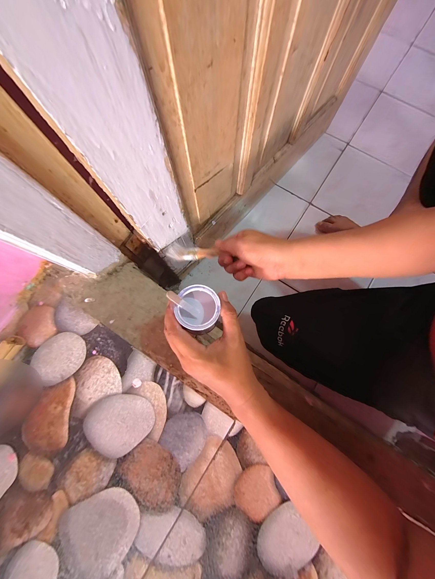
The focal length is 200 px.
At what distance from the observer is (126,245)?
0.38 metres

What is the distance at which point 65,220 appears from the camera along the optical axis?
0.24 m

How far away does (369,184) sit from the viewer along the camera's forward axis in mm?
753

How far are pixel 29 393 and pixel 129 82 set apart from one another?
0.40 metres

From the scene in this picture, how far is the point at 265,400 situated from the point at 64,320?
1.042 ft

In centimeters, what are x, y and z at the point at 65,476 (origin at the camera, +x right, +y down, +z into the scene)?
(-20.7, 25.4, 27.6)

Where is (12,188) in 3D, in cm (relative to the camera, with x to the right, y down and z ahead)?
(-17.9, -8.8, 17.8)

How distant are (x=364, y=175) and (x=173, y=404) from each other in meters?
0.97

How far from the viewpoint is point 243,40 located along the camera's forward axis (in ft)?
0.78

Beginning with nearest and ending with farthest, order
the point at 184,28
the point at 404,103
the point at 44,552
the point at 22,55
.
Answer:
1. the point at 22,55
2. the point at 184,28
3. the point at 44,552
4. the point at 404,103

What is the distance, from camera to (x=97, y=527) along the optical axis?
0.26 m

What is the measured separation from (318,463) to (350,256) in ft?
0.85

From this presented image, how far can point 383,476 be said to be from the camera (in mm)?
295

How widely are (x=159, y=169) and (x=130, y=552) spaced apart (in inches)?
19.19

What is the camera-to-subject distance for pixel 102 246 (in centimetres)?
31.2

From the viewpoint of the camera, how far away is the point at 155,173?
261 millimetres

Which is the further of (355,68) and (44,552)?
(355,68)

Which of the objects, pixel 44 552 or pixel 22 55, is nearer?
pixel 22 55

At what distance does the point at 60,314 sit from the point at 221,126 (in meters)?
0.38

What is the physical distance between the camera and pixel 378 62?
34.06 inches

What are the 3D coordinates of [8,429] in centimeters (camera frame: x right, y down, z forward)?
(-29.6, 19.8, 28.8)

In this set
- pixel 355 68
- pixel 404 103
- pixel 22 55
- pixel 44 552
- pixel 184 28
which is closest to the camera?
pixel 22 55

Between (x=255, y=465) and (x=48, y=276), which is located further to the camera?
(x=48, y=276)
